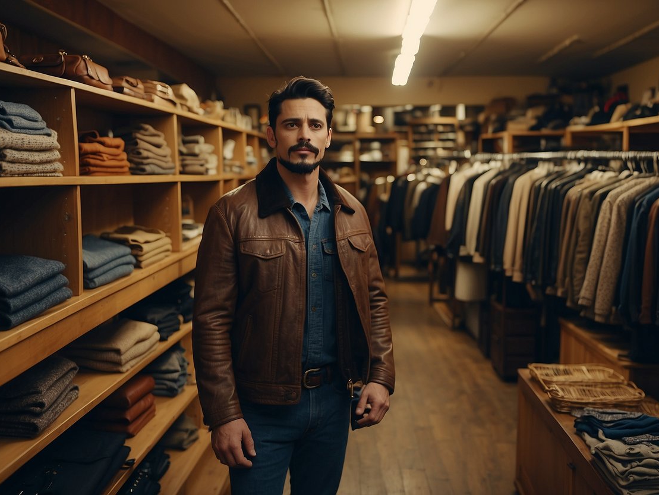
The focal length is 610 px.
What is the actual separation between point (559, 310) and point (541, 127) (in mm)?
3584

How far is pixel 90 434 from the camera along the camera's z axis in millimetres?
2324

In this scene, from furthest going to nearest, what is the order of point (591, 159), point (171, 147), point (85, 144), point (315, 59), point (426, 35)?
point (315, 59) > point (426, 35) > point (591, 159) > point (171, 147) > point (85, 144)

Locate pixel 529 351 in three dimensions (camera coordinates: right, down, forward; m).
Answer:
(1.52, 0.79, 4.67)

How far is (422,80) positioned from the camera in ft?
28.1

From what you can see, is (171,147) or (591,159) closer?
(171,147)

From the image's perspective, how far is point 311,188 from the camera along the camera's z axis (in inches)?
73.6

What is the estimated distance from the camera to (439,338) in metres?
5.91

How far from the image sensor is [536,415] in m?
2.78

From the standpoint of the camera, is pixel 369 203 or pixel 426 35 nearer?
pixel 426 35

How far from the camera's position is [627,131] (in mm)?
5302

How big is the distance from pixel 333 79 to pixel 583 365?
648 centimetres

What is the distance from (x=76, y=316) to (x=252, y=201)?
71 cm

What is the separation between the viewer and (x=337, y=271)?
183 cm

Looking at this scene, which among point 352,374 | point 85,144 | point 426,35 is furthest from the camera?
point 426,35

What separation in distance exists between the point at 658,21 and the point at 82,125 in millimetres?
4650

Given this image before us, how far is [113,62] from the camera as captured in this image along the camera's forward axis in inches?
192

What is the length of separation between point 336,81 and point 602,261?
6.14 m

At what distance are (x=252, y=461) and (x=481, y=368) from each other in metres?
3.62

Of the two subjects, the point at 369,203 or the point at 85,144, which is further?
the point at 369,203

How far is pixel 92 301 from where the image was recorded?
6.84 ft

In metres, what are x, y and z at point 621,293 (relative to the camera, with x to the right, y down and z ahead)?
(1.36, 0.21, 2.86)

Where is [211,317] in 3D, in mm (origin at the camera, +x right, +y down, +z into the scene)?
(-327, 193, 1697)
